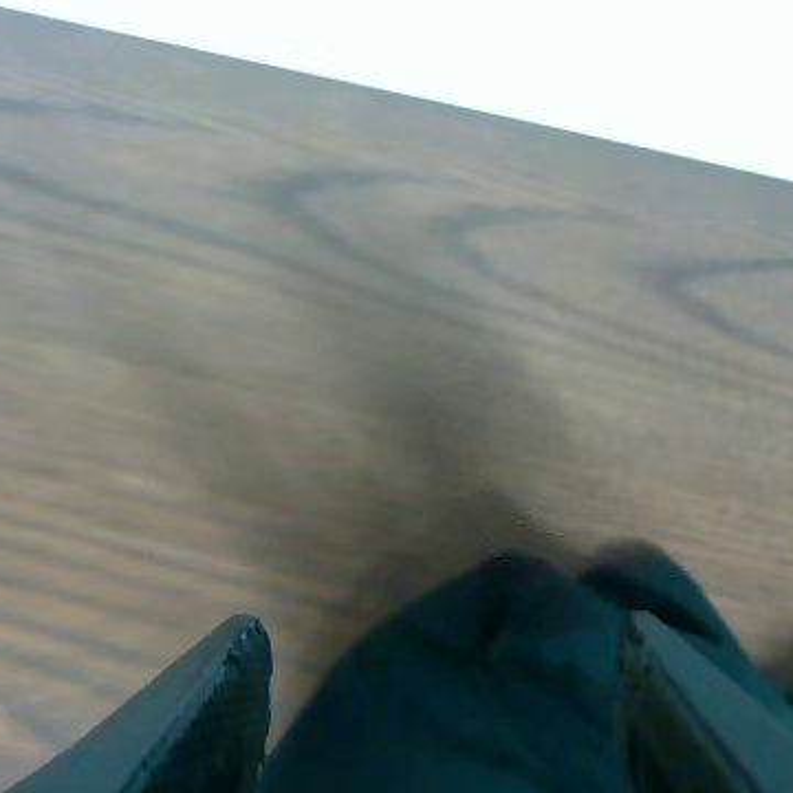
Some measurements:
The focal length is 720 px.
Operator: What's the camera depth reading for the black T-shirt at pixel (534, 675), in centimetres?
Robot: The estimated depth of the black T-shirt at pixel (534, 675) from the camera is 24.4 cm.
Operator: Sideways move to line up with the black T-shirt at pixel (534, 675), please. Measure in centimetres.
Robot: In the left-right direction, the black T-shirt at pixel (534, 675) is displaced from the claw by 3.7 cm right.
